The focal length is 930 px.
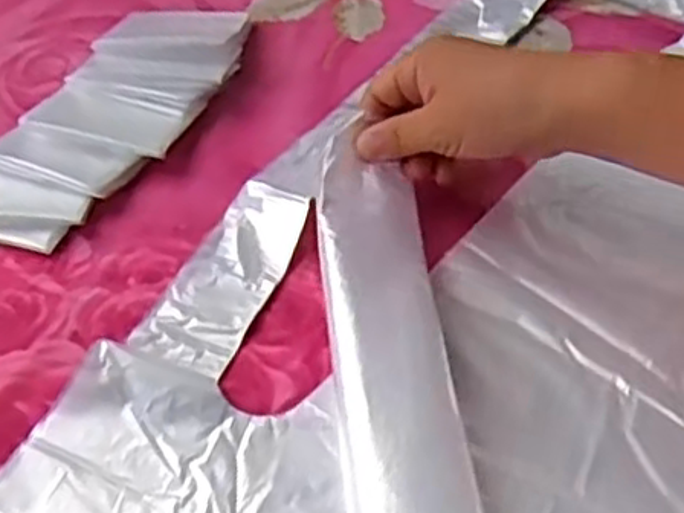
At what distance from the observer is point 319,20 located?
0.598m

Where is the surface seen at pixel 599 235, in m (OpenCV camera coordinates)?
(0.126, -0.010, 0.456)

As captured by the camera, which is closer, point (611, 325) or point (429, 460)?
point (429, 460)

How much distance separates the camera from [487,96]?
409 millimetres

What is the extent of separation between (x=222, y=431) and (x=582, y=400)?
15.2 cm

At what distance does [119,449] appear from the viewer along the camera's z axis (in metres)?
0.389

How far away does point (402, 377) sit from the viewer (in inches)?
14.92

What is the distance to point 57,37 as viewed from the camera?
0.599 meters

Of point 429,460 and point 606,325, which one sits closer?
point 429,460

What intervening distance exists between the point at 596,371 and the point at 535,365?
0.085ft

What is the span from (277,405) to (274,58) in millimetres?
252

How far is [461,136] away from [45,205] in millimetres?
217

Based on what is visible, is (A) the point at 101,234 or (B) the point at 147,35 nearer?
(A) the point at 101,234

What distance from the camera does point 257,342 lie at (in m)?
0.426

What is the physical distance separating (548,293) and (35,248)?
0.255 meters

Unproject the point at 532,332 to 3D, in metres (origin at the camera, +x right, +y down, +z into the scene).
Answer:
(0.085, 0.034, 0.418)

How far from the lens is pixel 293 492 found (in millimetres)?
374

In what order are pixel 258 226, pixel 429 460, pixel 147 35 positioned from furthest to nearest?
pixel 147 35
pixel 258 226
pixel 429 460

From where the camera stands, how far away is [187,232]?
1.559 feet

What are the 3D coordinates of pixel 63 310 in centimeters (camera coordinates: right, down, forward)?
(-13.3, 2.6, 44.3)

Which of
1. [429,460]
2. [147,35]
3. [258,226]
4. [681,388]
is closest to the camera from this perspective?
[429,460]

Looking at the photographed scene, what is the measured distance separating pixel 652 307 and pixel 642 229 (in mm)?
47

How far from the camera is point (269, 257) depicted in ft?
1.493
